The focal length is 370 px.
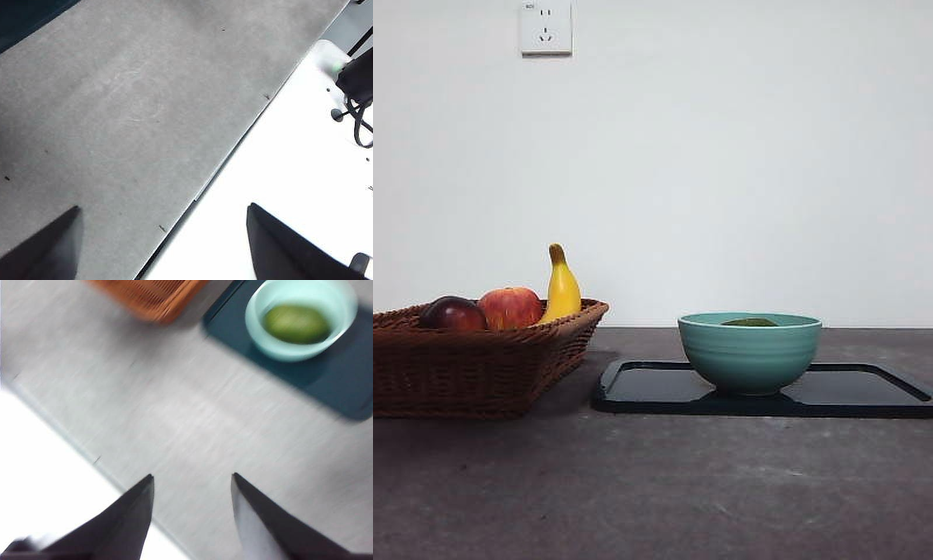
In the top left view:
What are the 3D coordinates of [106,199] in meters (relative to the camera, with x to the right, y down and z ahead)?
(-0.080, 0.060, 0.376)

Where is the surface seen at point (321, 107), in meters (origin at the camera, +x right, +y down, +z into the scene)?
(0.182, -0.045, 0.517)

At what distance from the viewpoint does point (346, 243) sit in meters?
0.461

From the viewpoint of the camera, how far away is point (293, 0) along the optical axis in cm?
56.6

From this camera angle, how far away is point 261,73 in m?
0.499

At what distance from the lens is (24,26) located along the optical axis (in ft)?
1.309

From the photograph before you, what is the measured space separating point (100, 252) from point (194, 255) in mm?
96

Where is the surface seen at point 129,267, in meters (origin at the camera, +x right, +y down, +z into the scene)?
(-0.054, 0.123, 0.363)

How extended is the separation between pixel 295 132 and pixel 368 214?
13.4 cm

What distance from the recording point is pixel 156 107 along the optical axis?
1.407ft

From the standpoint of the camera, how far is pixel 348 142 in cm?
51.2

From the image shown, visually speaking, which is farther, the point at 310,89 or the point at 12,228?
the point at 310,89

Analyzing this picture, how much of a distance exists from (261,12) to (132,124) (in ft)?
0.872

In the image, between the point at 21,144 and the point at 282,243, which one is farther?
the point at 21,144

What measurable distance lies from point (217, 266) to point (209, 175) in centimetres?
9.5

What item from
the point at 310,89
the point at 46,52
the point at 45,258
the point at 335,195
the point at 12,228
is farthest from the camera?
the point at 310,89

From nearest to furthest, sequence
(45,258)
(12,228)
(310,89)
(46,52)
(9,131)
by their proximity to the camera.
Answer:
1. (45,258)
2. (12,228)
3. (9,131)
4. (46,52)
5. (310,89)

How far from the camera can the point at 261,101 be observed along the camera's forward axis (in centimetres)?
48.4

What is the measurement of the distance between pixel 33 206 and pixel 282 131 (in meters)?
0.304

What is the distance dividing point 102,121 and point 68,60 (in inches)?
3.12

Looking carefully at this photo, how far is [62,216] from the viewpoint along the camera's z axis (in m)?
0.111

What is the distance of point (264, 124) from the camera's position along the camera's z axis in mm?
476

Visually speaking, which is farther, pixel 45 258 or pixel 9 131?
pixel 9 131
